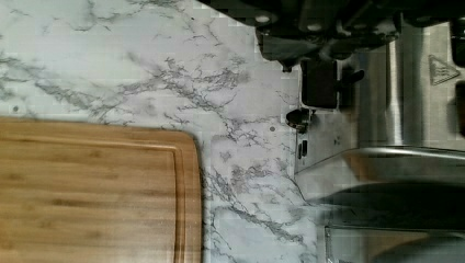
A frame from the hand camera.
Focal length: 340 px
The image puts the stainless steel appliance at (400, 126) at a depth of 8.7 inches.
